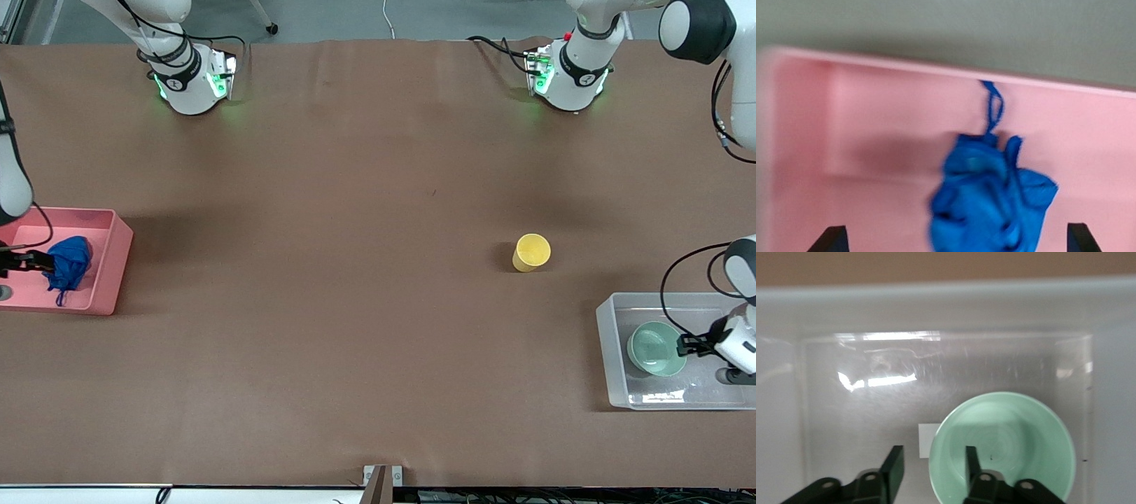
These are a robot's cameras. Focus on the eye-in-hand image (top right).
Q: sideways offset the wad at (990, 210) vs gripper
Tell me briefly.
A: About 17 mm right, I think.
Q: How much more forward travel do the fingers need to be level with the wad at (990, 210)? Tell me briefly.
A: 98 mm more.
